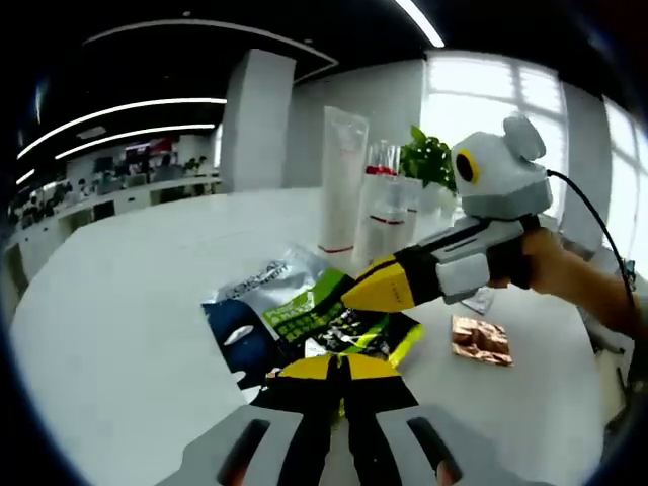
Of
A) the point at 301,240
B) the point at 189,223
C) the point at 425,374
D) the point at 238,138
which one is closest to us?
the point at 425,374

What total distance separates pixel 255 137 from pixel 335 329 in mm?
2776

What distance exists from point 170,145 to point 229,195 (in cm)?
452.2

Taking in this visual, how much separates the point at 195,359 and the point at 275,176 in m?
2.894

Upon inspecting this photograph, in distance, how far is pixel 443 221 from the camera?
0.683 m

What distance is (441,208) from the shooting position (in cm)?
78.7

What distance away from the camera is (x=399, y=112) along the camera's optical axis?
201.5 cm

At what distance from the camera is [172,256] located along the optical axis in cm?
24.7

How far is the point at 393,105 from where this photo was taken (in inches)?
79.86

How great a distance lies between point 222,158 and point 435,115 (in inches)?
107.34

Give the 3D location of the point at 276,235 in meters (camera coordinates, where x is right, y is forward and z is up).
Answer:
(-0.101, 0.365, 0.035)

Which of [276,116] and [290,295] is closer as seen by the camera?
[290,295]

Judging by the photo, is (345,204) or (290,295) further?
(345,204)

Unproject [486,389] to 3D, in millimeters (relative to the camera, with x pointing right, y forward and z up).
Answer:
(112, 105, -99)

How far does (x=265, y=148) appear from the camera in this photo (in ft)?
7.906

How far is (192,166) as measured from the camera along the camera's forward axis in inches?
143.26

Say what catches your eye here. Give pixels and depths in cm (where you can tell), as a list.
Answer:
- white tube (339,177): 21.1 cm
- white table (122,304)
- potted plant (429,167): 74.6 cm
- green sachet (324,320): 16.6 cm
- small copper-coloured sachet (482,339): 15.4 cm

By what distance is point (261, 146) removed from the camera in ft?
7.736
